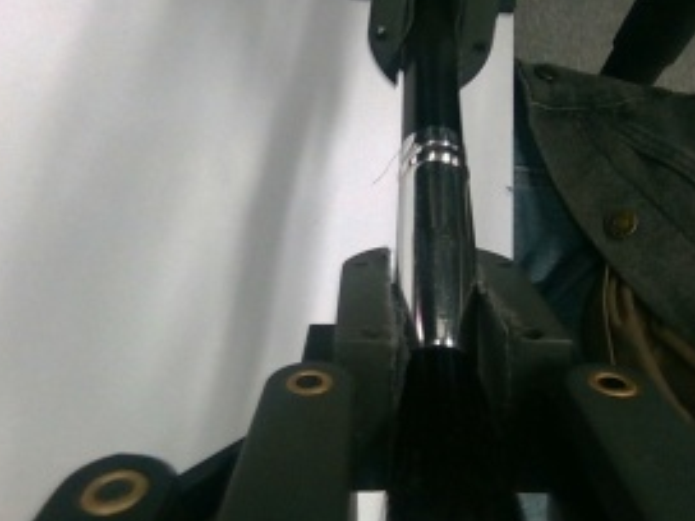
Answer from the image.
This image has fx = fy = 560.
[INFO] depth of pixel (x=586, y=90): 323 millimetres
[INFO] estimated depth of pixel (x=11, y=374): 168 millimetres
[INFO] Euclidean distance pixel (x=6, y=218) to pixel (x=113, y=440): 80 millimetres
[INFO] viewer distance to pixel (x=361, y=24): 228 millimetres
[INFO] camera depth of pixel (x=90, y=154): 193 millimetres
